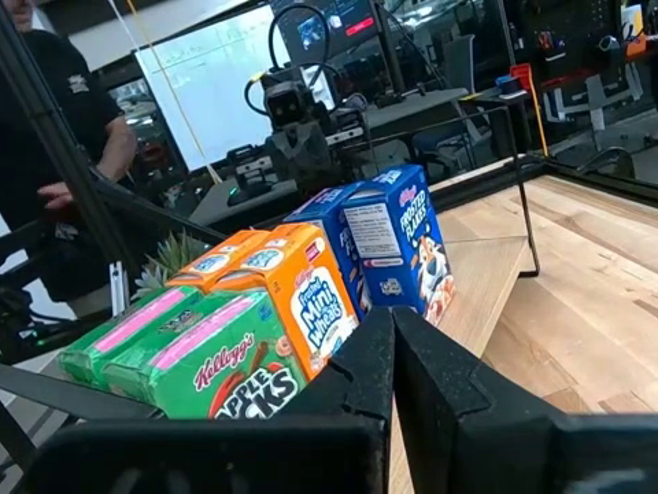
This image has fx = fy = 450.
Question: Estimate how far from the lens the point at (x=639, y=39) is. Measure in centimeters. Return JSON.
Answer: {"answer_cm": 213.2}

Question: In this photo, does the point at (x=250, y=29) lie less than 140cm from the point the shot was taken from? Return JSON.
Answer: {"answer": false}

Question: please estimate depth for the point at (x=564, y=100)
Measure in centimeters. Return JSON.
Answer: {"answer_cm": 326.9}

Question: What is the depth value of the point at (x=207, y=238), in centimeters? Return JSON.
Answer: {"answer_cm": 76.4}

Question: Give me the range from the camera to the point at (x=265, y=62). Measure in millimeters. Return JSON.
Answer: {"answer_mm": 3317}

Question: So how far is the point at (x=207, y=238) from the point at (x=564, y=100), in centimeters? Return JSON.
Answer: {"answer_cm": 338.3}

